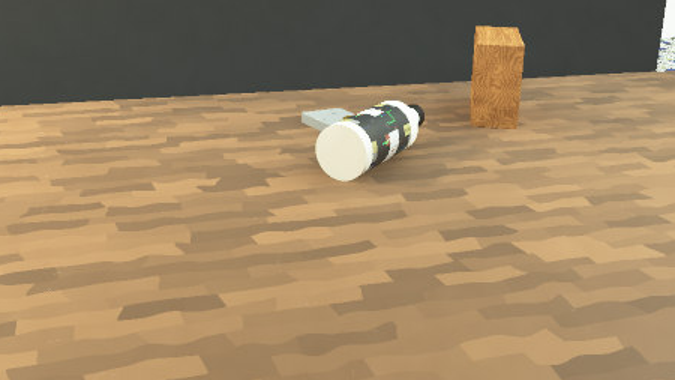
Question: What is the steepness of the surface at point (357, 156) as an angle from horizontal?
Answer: 90°

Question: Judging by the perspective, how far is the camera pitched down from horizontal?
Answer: 19°

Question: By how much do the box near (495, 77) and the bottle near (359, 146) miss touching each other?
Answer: 4.1 inches

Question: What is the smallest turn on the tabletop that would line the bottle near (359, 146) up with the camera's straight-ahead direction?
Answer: 29°

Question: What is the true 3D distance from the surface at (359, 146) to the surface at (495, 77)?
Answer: 12.0 inches

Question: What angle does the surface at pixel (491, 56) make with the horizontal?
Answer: 90°

